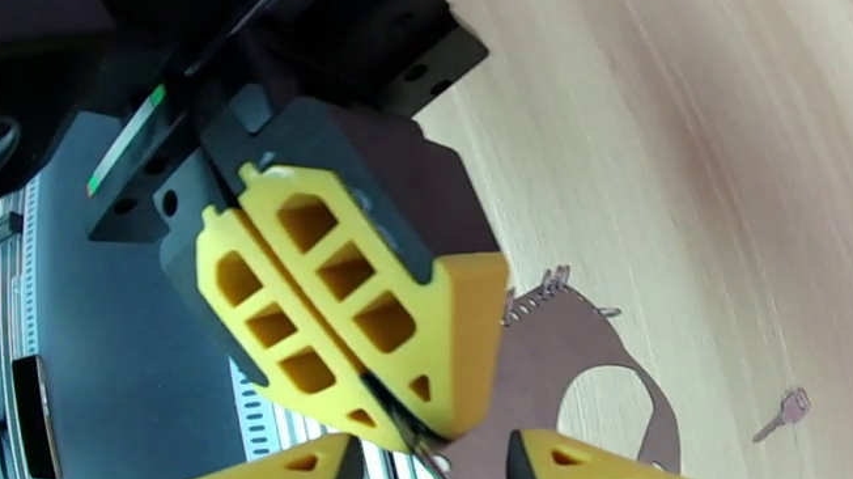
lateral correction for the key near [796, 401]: Right
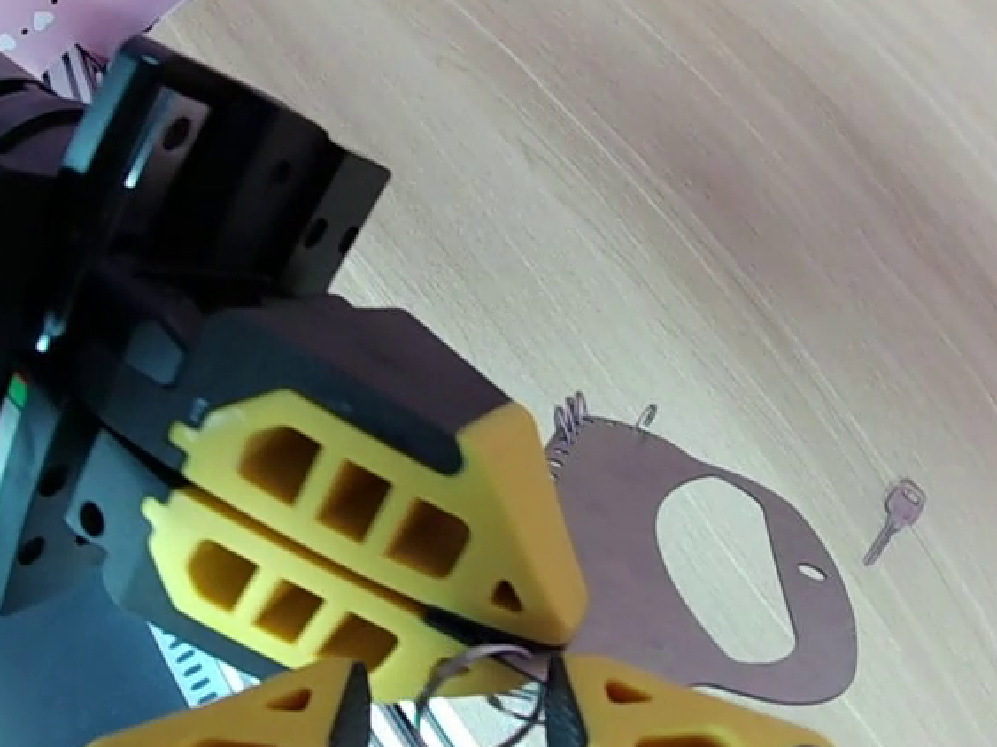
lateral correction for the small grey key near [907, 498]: Right
